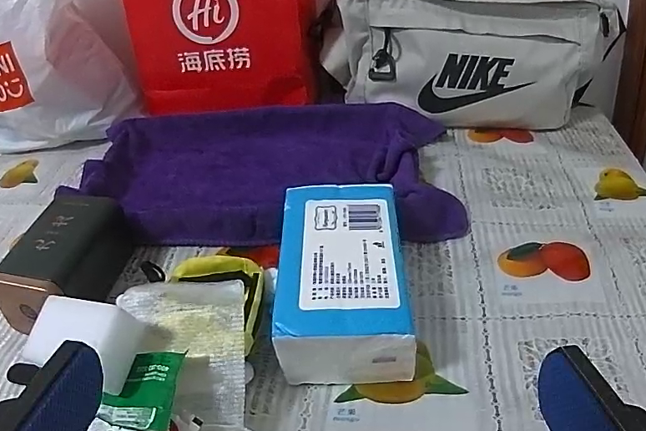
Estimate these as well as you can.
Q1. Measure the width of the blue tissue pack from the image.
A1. 8.5 centimetres.

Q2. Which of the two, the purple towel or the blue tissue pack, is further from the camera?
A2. The purple towel.

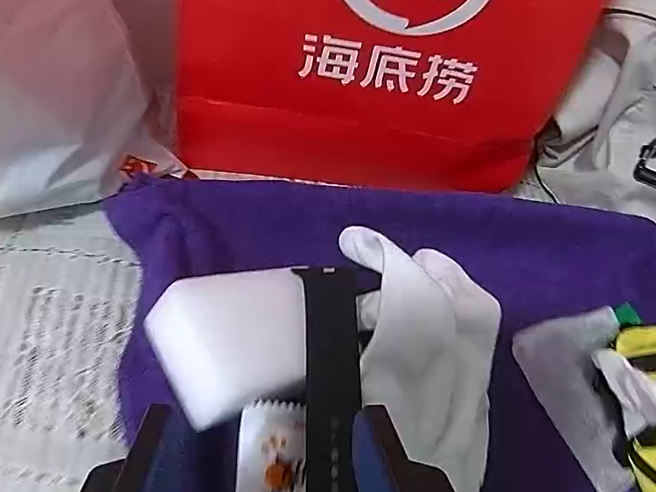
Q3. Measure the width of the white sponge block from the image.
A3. 6.2 centimetres.

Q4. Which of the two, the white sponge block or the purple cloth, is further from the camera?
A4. The purple cloth.

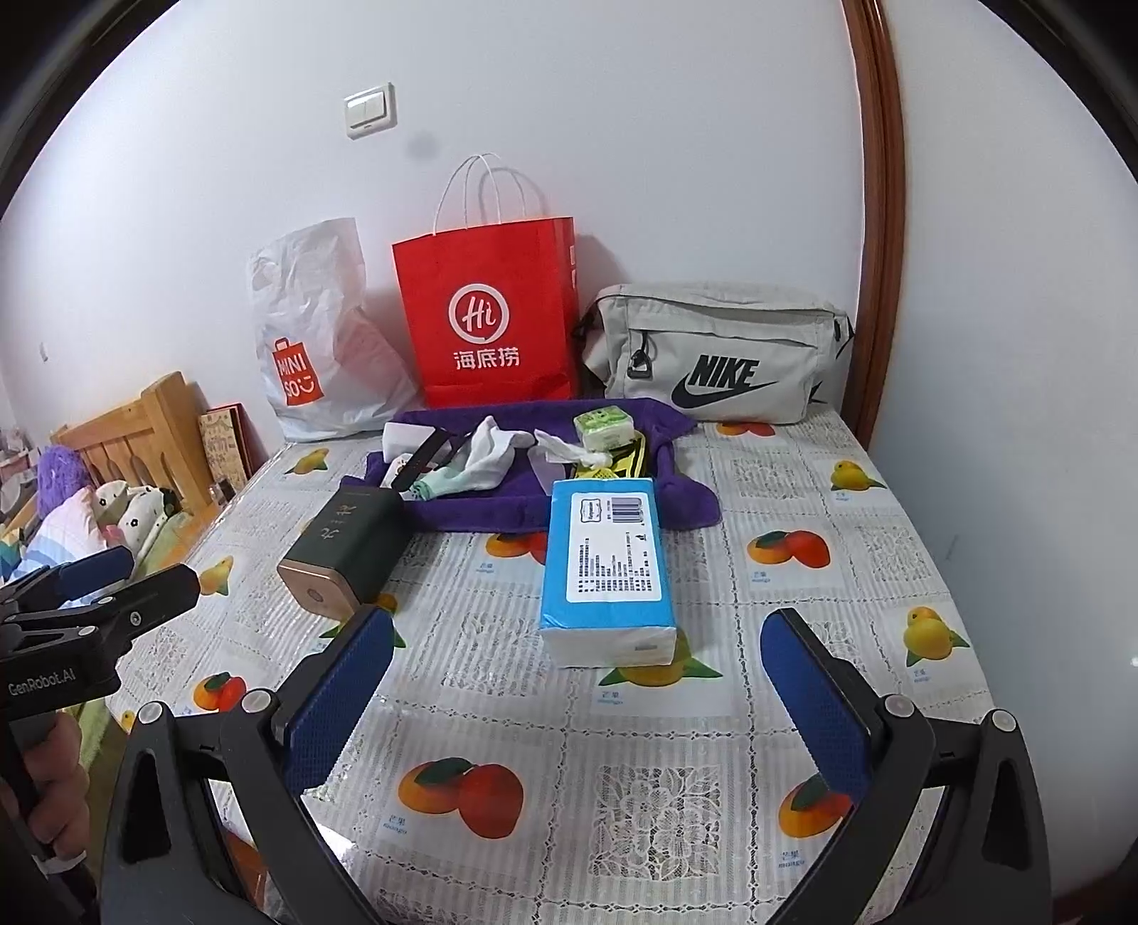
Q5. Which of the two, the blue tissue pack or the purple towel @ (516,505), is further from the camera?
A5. The purple towel.

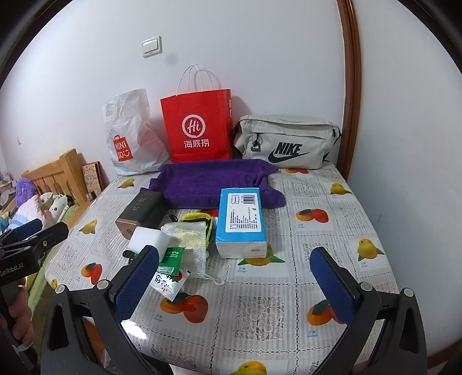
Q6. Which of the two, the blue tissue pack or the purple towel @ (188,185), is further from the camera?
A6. The purple towel.

